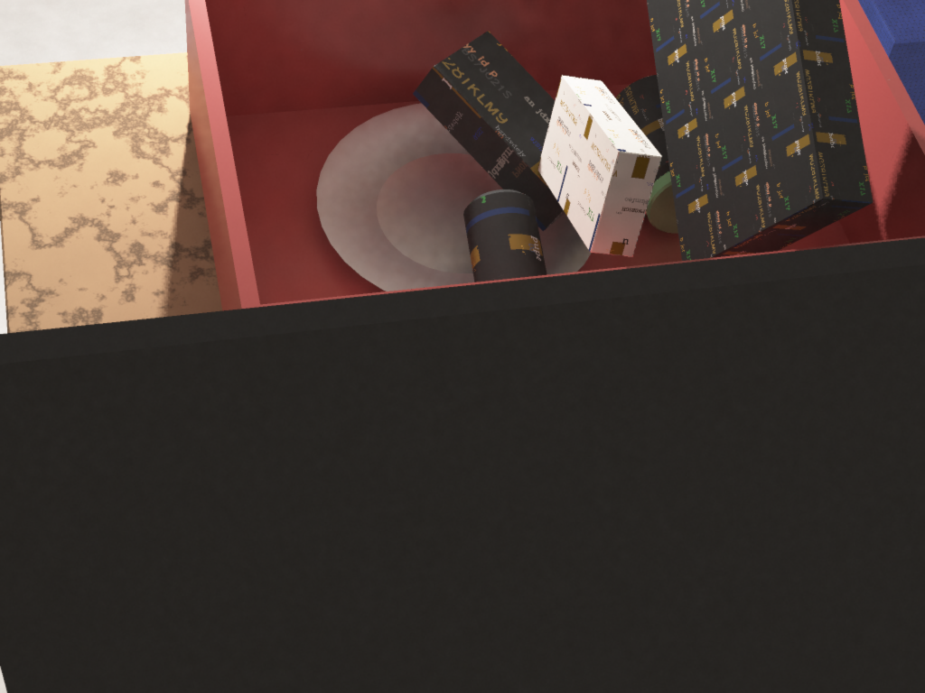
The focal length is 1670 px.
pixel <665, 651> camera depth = 4.3 ft
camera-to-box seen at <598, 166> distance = 4.4 ft
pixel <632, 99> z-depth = 5.1 ft
